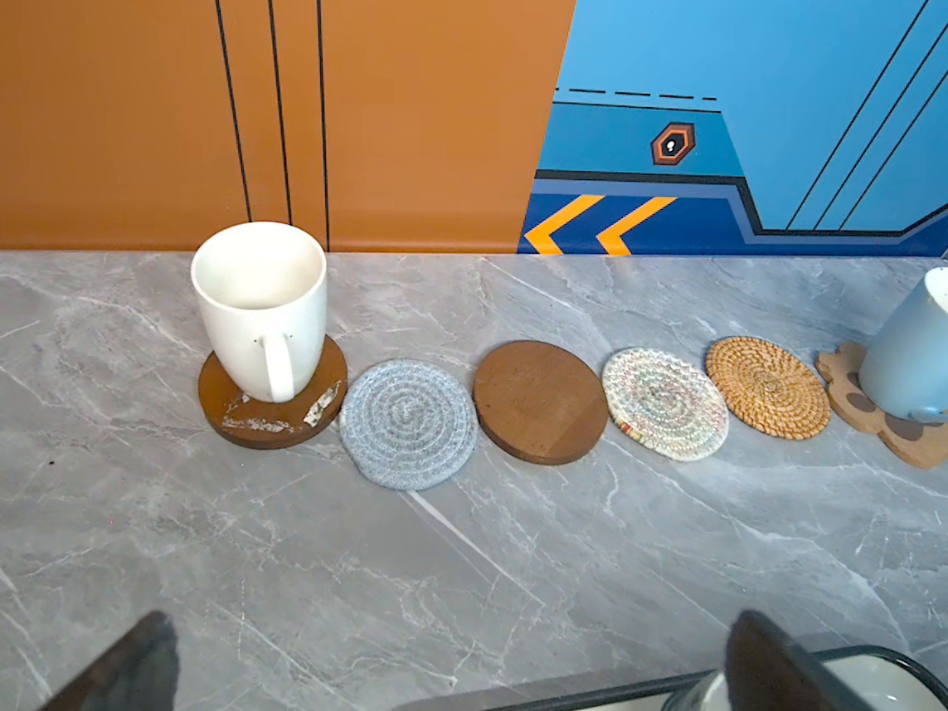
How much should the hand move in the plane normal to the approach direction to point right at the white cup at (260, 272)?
In the gripper's own frame, pointing the fingers straight at the white cup at (260, 272) calls for a shift of 13.2 cm to the left and 5.7 cm down.

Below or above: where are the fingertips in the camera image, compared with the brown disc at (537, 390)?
The fingertips appear below the brown disc at (537, 390) in the camera image.

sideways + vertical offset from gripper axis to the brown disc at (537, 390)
Move the gripper 7.2 cm to the right and 15.6 cm down.

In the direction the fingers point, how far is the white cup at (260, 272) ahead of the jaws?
Approx. 31.0 cm.

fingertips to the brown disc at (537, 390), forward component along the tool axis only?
Roughly 31.9 cm.

